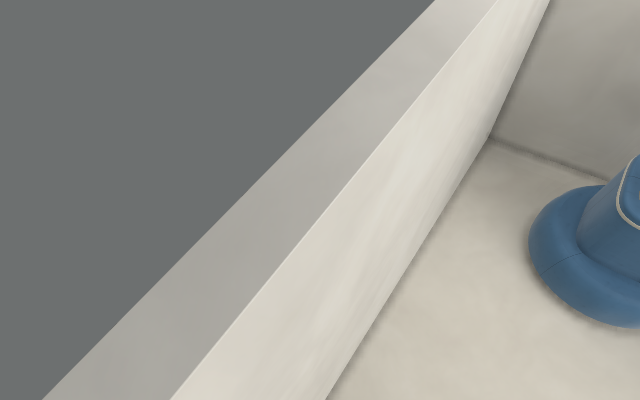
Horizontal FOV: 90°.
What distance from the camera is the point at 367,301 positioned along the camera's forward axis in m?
0.937

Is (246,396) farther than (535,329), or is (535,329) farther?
(535,329)

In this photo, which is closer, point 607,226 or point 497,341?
point 607,226

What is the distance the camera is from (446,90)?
55.9 cm

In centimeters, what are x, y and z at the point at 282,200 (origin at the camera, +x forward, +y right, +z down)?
(37.8, -4.4, 0.1)

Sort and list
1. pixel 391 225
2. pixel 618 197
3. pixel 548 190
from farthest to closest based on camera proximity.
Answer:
1. pixel 548 190
2. pixel 618 197
3. pixel 391 225

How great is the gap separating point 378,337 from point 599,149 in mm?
1337

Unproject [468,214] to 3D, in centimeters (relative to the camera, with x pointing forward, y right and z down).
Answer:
(155.7, 72.3, 7.1)

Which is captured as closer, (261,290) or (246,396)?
(261,290)

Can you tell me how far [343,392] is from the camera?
1207 mm

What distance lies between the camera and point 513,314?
1.289 metres

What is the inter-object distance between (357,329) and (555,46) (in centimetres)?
136.3

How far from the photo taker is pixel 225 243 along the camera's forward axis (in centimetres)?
35.5

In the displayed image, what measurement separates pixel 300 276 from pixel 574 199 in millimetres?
1420

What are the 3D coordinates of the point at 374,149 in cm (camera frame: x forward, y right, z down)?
(40.6, 6.9, -6.4)

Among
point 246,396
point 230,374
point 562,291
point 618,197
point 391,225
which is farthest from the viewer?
point 562,291

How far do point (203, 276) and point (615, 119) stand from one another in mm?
1766

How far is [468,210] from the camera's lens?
1569 mm

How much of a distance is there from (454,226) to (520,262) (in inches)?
12.04

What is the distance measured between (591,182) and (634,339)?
73.7 centimetres

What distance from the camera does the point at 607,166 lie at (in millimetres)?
1519

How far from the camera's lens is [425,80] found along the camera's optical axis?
0.468m

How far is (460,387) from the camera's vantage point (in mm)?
1174
